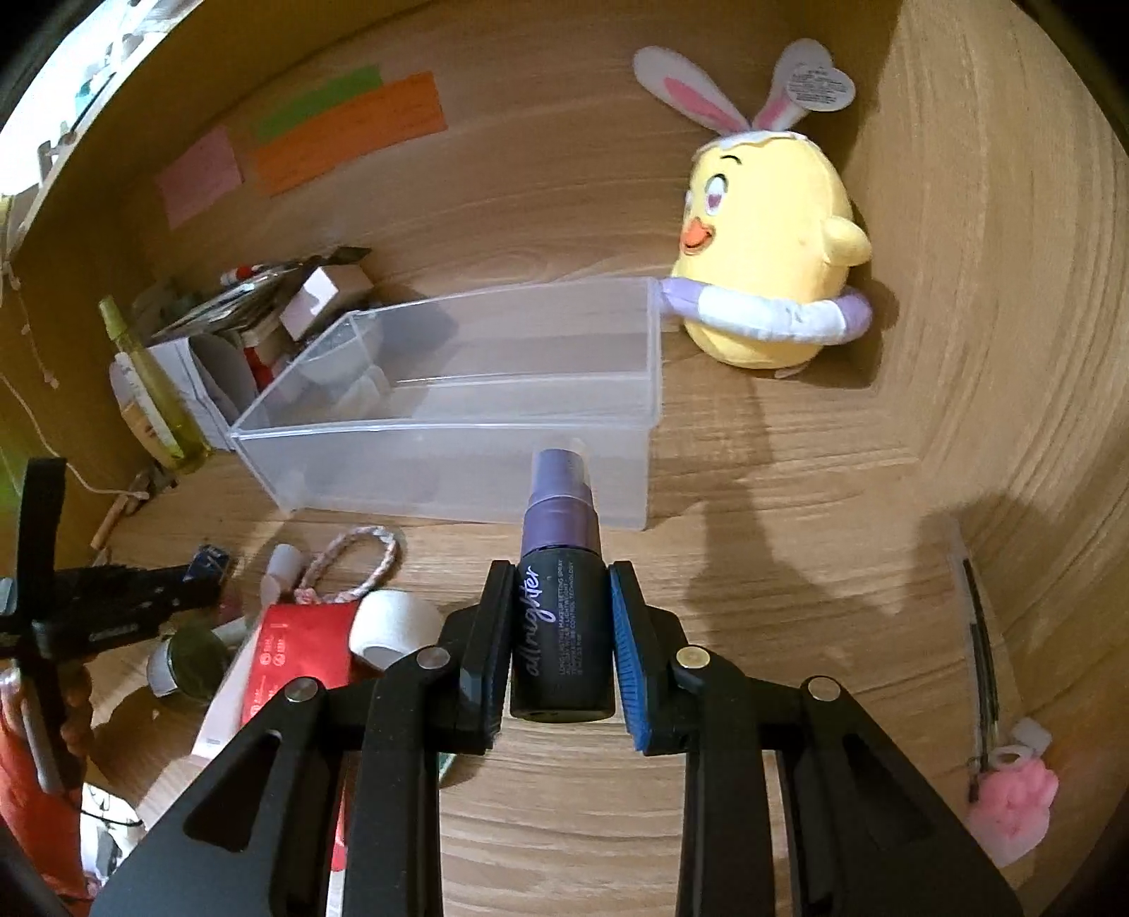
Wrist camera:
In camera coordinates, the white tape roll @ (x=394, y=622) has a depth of 15.9 centimetres.
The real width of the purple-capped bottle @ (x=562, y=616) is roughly 2.3 centimetres.
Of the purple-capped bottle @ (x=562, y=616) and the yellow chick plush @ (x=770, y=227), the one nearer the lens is the purple-capped bottle.
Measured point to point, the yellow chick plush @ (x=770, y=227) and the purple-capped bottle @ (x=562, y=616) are 24.0 centimetres apart.
